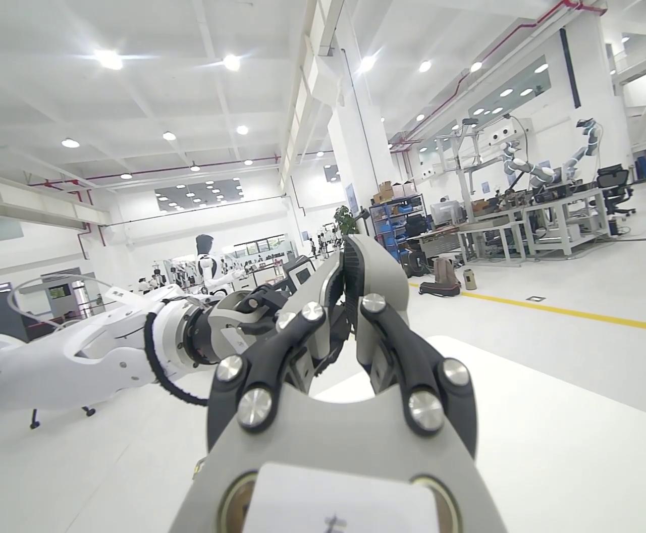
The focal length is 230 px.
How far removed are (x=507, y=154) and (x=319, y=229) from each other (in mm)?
4546

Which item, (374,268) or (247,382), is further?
(374,268)

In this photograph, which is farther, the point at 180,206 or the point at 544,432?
the point at 180,206

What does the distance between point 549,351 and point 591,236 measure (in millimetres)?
2753

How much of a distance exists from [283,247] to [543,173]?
5642 millimetres

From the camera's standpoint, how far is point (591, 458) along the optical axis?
0.328 metres

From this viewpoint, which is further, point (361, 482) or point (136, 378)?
point (136, 378)

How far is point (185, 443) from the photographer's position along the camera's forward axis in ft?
4.964

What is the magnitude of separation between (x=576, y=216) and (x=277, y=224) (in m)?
6.358

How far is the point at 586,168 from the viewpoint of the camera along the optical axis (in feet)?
12.015

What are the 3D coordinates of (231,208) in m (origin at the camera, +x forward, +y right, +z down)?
(6.414, -3.183, -1.183)

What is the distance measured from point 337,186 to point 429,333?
17.896 ft

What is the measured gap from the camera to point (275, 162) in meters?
6.993

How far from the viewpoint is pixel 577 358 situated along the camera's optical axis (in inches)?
53.04

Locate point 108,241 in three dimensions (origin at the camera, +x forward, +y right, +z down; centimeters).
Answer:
(562.1, -584.3, -20.0)

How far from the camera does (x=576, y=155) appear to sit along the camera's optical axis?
3261mm

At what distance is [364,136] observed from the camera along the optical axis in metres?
4.333

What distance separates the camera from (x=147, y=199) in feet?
19.724

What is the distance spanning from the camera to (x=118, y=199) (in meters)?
5.833

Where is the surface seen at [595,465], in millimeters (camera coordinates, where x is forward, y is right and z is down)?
(318, 365, 311)

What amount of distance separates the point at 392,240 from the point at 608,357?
3.333 m

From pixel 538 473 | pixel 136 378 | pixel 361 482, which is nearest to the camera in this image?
pixel 361 482

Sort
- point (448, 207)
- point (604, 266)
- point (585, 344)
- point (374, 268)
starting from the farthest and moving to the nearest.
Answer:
1. point (448, 207)
2. point (604, 266)
3. point (585, 344)
4. point (374, 268)
